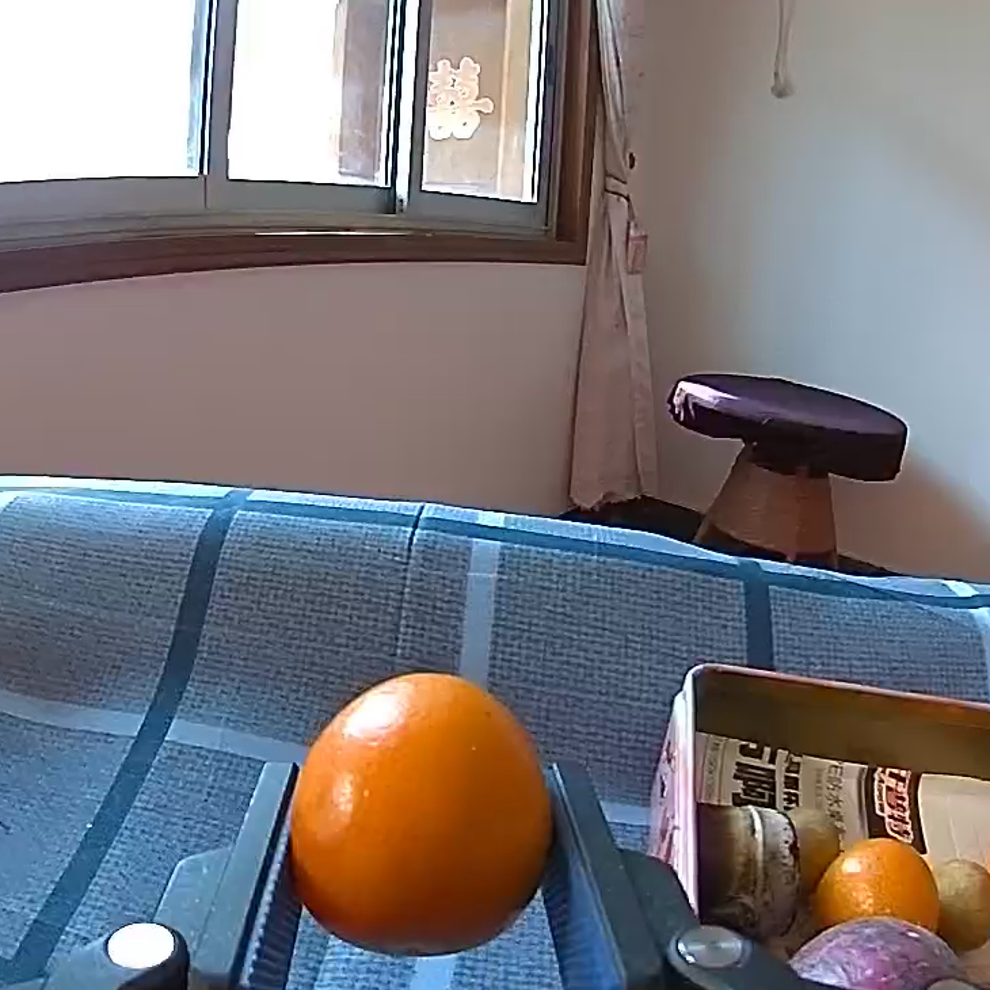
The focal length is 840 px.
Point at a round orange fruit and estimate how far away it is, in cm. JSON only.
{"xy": [422, 813], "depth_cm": 9.4}
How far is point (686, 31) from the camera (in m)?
2.03
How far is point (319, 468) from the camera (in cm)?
161.3
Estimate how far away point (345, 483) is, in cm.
169.1
